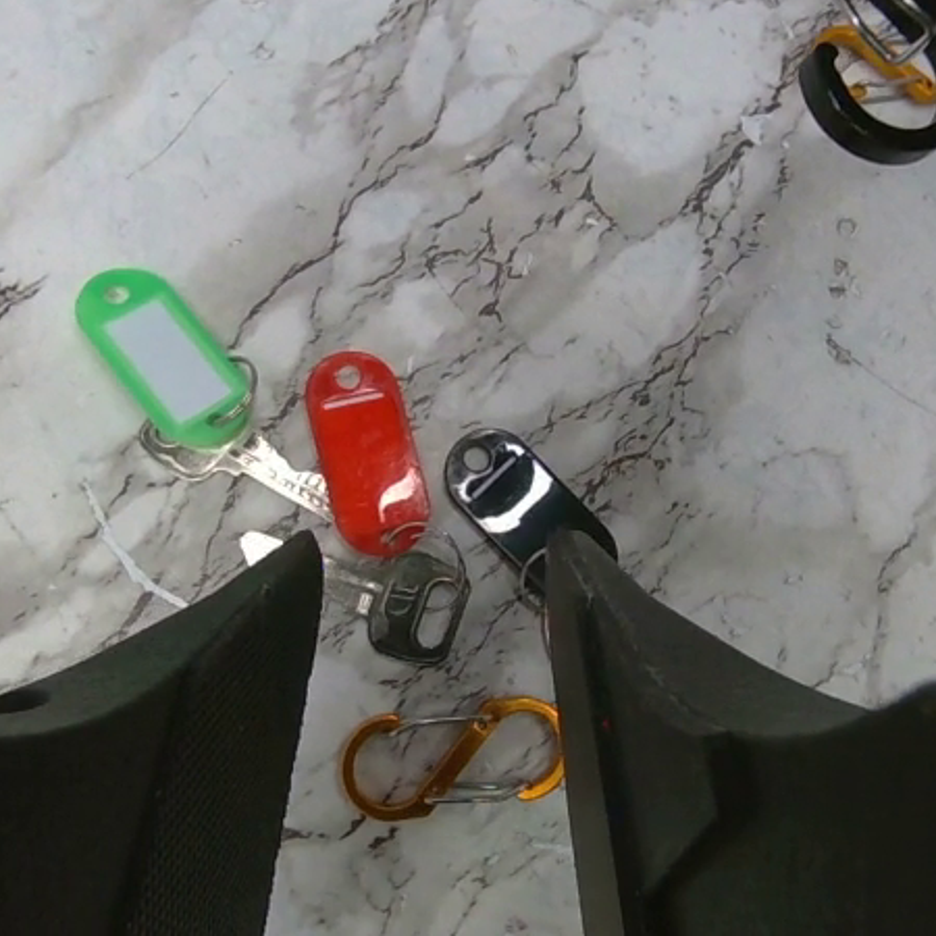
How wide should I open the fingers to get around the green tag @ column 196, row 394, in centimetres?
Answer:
2.2 centimetres
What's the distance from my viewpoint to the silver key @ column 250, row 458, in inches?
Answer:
7.3 inches
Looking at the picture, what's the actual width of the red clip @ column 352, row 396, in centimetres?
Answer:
2.2 centimetres
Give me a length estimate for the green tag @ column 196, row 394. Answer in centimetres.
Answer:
4.9 centimetres
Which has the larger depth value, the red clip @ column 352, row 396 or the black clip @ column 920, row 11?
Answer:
The red clip
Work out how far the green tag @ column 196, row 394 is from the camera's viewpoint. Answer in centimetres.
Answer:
18.0 centimetres
